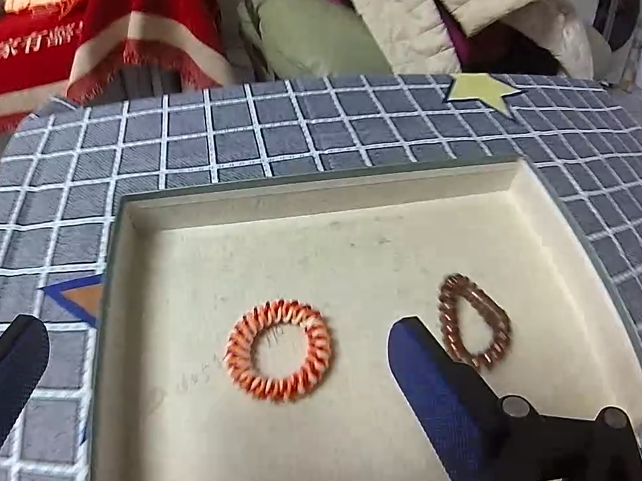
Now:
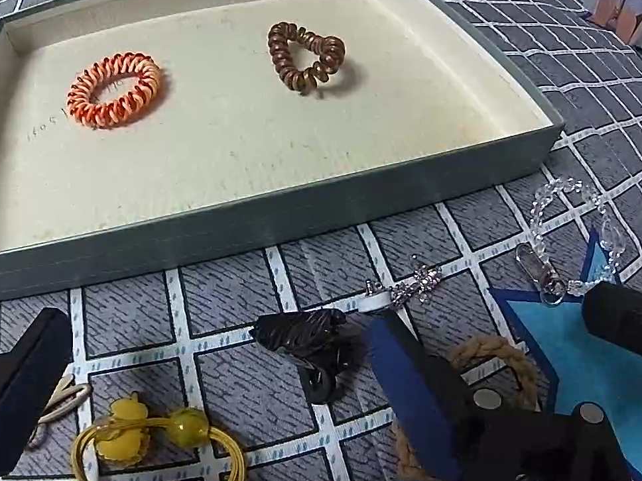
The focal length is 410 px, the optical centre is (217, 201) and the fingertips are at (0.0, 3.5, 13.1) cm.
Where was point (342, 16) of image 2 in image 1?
[493, 237]
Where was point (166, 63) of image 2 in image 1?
[327, 309]
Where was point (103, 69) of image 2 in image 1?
[264, 318]
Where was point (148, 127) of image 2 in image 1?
[318, 409]
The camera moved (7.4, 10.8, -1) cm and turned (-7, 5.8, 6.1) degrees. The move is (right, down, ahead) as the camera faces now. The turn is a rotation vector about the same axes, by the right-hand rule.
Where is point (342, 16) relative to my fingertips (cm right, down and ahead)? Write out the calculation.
In image 1: (493, 237)
Lens distortion: too large to triangulate
Estimated depth ≈ 26.0 cm
Right of the camera ≈ 8.8 cm
Down from the camera ≈ -13.1 cm
Offset = (right, down, depth) - fingertips = (8.8, -13.1, 26.0) - (0.0, 3.5, 13.1) = (8.8, -16.6, 12.9) cm
Would closing now pinch that exact spot? no
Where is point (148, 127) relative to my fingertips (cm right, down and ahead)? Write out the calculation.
In image 1: (318, 409)
Lens distortion: too large to triangulate
Estimated depth ≈ 20.1 cm
Right of the camera = (x - centre x) · depth / focal length = (148 - 217) · 20.1 / 410 = -3.4 cm
Down from the camera = (y - centre y) · depth / focal length = (127 - 201) · 20.1 / 410 = -3.6 cm
Offset = (right, down, depth) - fingertips = (-3.4, -3.6, 20.1) - (0.0, 3.5, 13.1) = (-3.4, -7.1, 7.0) cm
Would closing now pinch that exact spot? no
